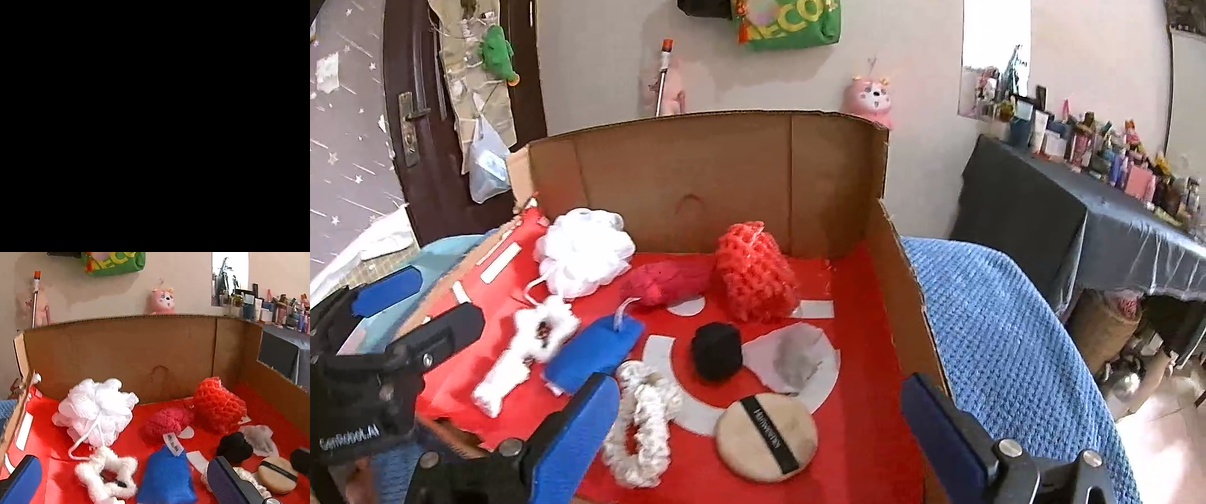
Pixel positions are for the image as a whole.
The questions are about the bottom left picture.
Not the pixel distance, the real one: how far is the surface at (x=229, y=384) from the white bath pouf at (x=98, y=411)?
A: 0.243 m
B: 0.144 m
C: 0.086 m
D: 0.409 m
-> A
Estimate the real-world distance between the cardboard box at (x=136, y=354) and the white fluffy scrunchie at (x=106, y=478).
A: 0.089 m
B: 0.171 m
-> B
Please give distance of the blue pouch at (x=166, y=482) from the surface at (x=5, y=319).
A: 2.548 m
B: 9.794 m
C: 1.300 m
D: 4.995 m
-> C
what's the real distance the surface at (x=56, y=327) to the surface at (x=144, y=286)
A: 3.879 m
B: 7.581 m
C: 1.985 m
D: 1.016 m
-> D
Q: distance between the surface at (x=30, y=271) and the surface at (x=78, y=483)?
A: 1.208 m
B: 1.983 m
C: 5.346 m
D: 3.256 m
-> A
